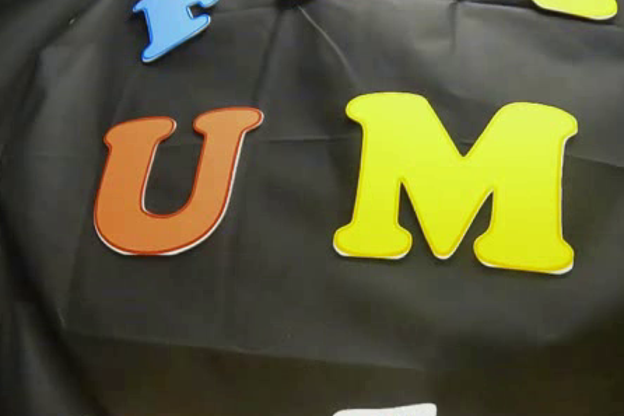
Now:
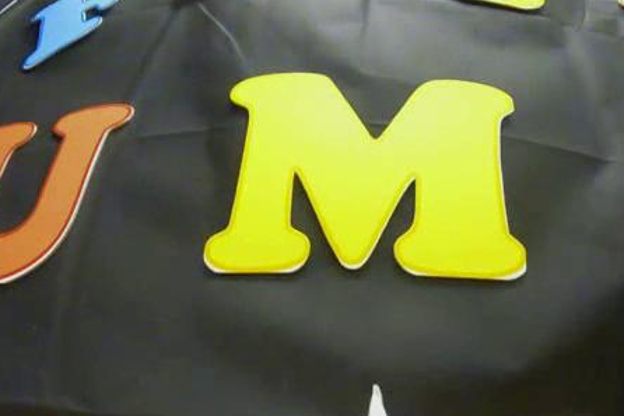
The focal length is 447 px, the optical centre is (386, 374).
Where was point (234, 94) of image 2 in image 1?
[348, 110]
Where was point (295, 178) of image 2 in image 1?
[401, 186]
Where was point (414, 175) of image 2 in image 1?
[493, 188]
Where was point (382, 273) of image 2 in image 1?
[464, 263]
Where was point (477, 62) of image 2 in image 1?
[552, 78]
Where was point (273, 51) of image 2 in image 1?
[374, 64]
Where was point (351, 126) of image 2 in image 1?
[444, 144]
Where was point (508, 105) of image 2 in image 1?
[573, 127]
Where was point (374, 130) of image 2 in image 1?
[462, 149]
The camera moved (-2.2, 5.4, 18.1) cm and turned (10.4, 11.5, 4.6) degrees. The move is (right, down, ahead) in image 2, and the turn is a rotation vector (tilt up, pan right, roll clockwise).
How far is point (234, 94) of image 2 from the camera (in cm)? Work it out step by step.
Match in image 1: (348, 110)
Lens distortion: too large to triangulate
Depth ≈ 43.0 cm
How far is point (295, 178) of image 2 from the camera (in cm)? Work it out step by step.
Match in image 1: (401, 186)
Lens distortion: too large to triangulate
Depth ≈ 44.4 cm
